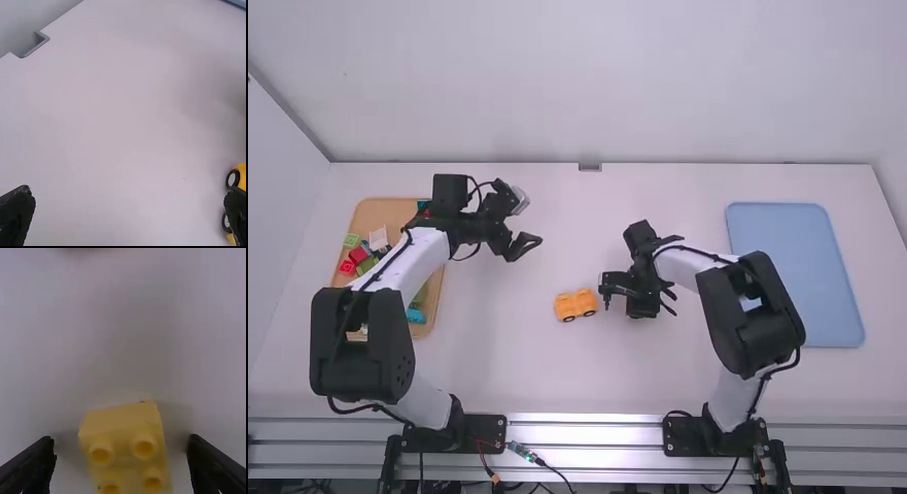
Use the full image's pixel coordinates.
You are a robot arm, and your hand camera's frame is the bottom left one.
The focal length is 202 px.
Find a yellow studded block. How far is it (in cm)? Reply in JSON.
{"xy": [131, 445], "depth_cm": 7.4}
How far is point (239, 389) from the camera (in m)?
0.087
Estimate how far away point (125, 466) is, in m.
0.078
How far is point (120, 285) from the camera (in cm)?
7.7
